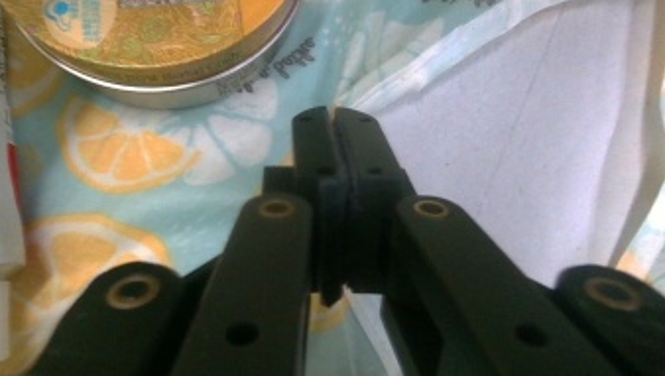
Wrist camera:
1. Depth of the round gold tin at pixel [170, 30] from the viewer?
3.4 in
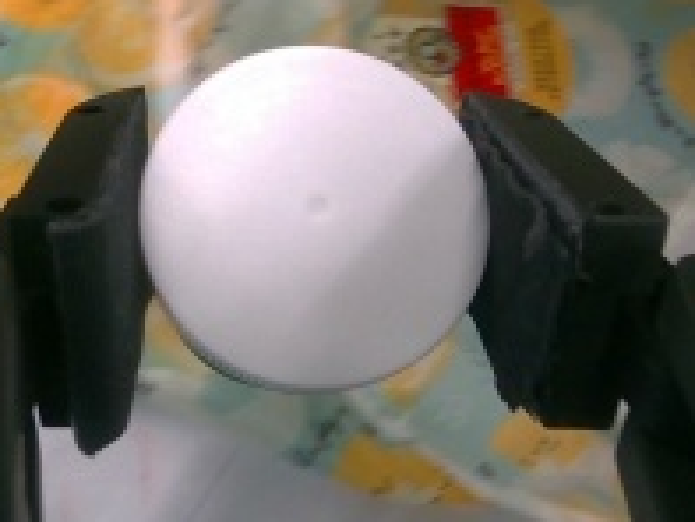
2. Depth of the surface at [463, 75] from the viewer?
9.7 in
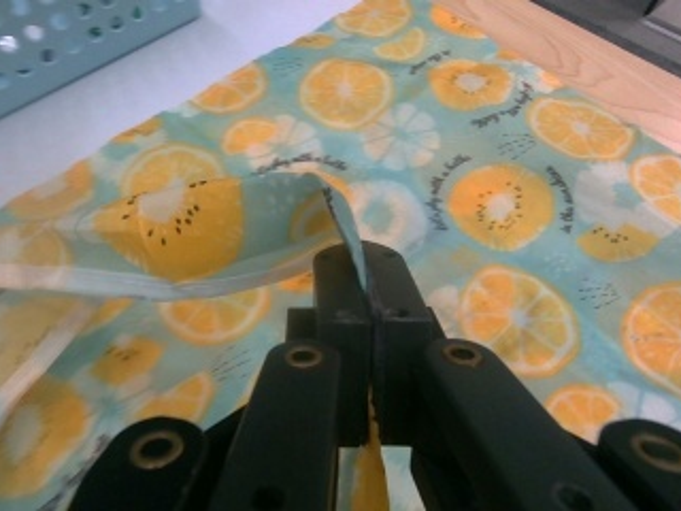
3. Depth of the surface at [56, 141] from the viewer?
9.7 in
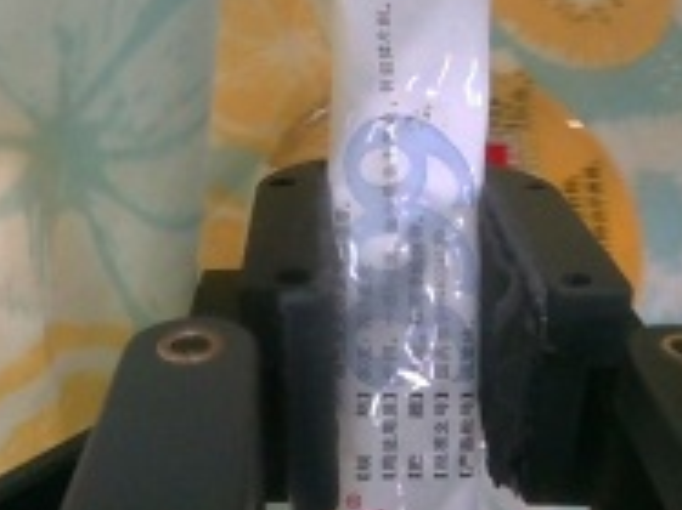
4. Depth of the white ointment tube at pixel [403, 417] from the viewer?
3.3 in
